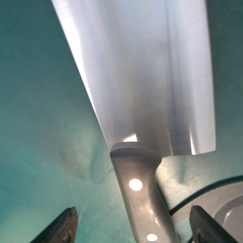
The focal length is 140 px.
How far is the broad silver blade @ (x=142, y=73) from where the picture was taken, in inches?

3.1

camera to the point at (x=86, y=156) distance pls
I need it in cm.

10.5

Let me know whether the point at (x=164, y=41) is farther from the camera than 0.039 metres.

Yes.

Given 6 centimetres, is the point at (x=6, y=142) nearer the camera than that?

No.

